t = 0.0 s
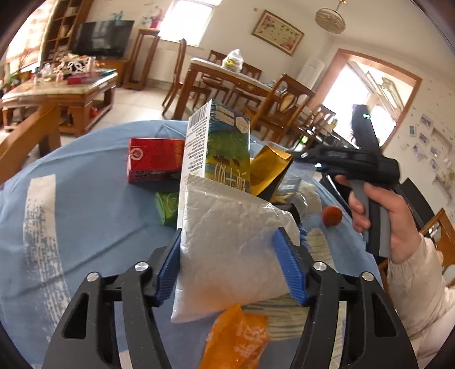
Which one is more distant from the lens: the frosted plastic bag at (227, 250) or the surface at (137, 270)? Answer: frosted plastic bag at (227, 250)
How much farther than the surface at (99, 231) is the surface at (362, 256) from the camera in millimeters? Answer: 125
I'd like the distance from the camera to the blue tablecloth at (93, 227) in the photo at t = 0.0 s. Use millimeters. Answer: 121
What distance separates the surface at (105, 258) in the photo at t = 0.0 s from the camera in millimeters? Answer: 110
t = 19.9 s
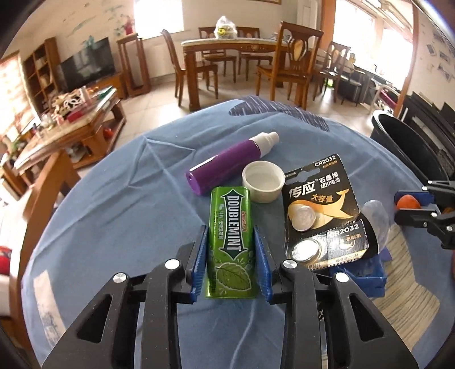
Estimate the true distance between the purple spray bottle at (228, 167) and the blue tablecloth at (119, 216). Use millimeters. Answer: 108
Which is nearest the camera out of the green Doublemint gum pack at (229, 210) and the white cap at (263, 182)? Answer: green Doublemint gum pack
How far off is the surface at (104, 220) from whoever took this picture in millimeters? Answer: 133
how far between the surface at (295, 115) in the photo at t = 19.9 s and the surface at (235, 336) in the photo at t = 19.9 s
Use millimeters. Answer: 267
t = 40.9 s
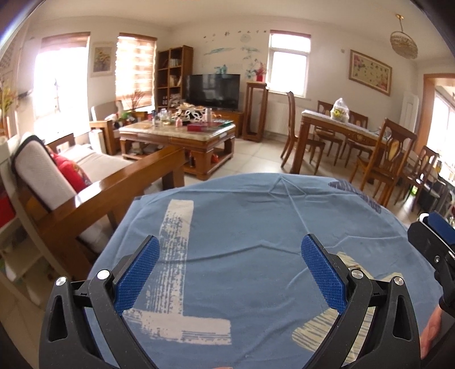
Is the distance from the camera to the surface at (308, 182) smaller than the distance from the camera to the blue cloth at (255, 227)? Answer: no
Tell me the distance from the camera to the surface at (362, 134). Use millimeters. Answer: 1311
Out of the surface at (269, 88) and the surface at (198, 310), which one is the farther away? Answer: surface at (269, 88)
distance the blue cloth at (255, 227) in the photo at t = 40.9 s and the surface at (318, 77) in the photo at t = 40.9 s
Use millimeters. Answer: 3388
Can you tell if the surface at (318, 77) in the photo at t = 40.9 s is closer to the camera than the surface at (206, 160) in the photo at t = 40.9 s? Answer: no
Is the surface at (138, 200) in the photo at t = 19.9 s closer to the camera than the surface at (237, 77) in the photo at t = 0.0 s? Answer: yes
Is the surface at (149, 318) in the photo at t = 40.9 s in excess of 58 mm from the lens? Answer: yes
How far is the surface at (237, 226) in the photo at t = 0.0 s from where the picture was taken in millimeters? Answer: 110
